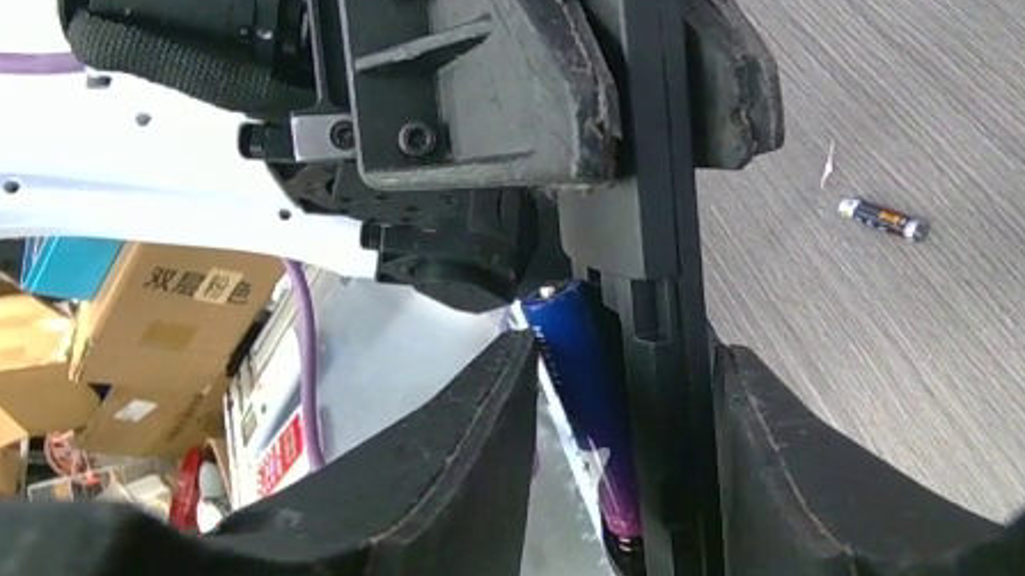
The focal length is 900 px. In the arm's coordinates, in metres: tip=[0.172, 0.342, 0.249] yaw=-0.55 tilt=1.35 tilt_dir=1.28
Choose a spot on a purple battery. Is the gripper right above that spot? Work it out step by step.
Purple battery: at (585, 384)
Going straight down, the gripper lands at: (624, 353)
Offset right in the picture ≈ 0.002 m
Offset up in the picture ≈ -0.007 m
Picture right, in the arm's axes = (cos(yaw), sin(yaw)) = (cos(-0.55), sin(-0.55)) = (0.853, -0.523)
Picture up, in the arm's axes = (-sin(yaw), cos(yaw)) = (0.523, 0.853)
Move = offset right × picture right + offset up × picture up = 0.002 × (0.853, -0.523) + (-0.007) × (0.523, 0.853) = (-0.002, -0.007) m
New position = tip + move = (0.172, 0.342) + (-0.002, -0.007) = (0.170, 0.335) m
Length of the move = √((-0.002)² + (-0.007)²) = 0.007 m
Lined up (within 0.02 m)? 0.007 < 0.02, so yes
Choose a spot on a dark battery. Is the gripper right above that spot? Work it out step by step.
Dark battery: at (881, 221)
Going straight down, the gripper lands at: (624, 353)
Offset right in the picture ≈ -0.085 m (measured in the arm's xy plane; from this camera angle, the point appears right of the landing spot)
Offset up in the picture ≈ 0.110 m
Picture right, in the arm's axes = (cos(yaw), sin(yaw)) = (cos(-0.55), sin(-0.55)) = (0.853, -0.523)
Picture up, in the arm's axes = (-sin(yaw), cos(yaw)) = (0.523, 0.853)
Move = offset right × picture right + offset up × picture up = -0.085 × (0.853, -0.523) + 0.110 × (0.523, 0.853) = (-0.015, 0.138) m
New position = tip + move = (0.172, 0.342) + (-0.015, 0.138) = (0.157, 0.480) m
Length of the move = √((-0.015)² + 0.138²) = 0.139 m
Lined up (within 0.02 m)? 0.139 ≥ 0.02, so no
